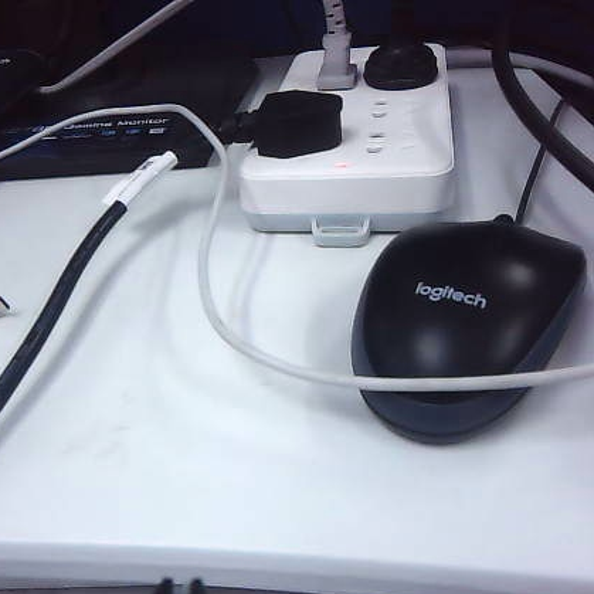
If the arm is centered on the white power strip near (348, 133) and needs to be centered on the black mouse near (465, 326), does it move right or left in the camera view?

right

If I tell you to grab whichever is farther right in the image, which do you take, the black mouse near (465, 326) or the white power strip near (348, 133)?

the black mouse

With a dark bar growing down from the image's top, would the white power strip near (348, 133) stay uncovered longer than the black mouse near (465, 326)?

no

